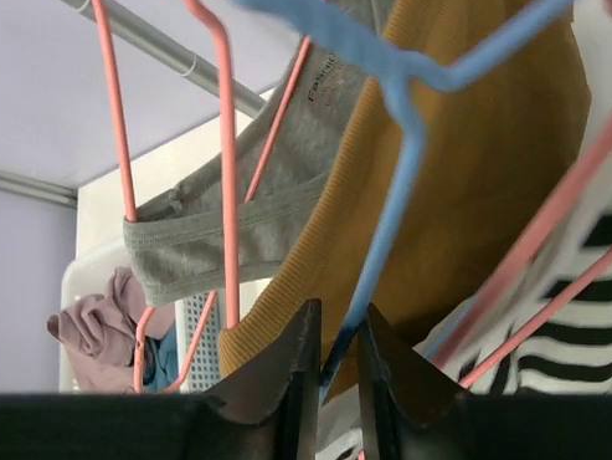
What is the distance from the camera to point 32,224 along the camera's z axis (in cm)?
96.8

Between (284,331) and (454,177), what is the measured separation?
0.160m

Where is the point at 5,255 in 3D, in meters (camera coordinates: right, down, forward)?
(-0.541, 0.047, 0.913)

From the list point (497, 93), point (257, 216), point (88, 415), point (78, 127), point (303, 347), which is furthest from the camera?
point (78, 127)

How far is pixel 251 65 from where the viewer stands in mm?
697

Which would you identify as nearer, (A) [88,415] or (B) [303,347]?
(A) [88,415]

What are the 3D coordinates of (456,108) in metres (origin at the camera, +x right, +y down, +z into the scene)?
(0.069, -0.055, 0.219)

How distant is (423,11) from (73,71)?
0.621 metres

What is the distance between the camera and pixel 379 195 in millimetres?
205

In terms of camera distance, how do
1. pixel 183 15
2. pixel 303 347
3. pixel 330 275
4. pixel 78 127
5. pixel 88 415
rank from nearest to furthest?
pixel 88 415, pixel 303 347, pixel 330 275, pixel 183 15, pixel 78 127

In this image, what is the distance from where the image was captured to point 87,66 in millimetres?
670

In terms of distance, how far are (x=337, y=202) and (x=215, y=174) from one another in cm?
9.3

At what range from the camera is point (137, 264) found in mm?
240

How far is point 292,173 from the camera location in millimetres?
292

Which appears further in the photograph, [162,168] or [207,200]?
[162,168]

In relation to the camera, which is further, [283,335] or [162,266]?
[162,266]

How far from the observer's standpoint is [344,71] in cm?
29.8

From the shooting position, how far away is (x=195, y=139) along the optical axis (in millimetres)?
828

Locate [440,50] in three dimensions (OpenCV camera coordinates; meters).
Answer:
(0.054, -0.071, 0.192)

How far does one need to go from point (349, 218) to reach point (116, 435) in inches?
6.74

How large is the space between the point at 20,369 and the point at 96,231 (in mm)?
273

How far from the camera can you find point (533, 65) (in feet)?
0.865

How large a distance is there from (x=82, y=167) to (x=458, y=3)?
2.906ft
